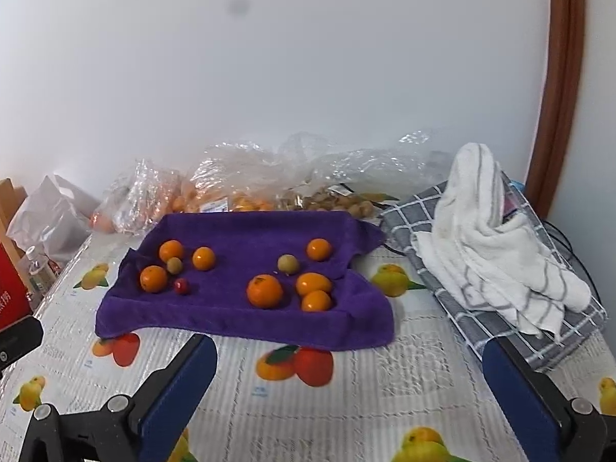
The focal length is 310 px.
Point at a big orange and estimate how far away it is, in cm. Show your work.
Position in the image: (265, 293)
Edge pixels: (246, 291), (283, 291)
Size in the image = 283 - 246 = 37 px
True size: about 4.4 cm
Distance from the camera = focal length * true size / size in the image = 310 * 4.4 / 37 = 36.9 cm
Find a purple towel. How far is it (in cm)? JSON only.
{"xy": [248, 242], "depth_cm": 47.6}
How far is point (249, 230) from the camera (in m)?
0.490
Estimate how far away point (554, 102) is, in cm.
46.6
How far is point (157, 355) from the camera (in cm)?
30.9
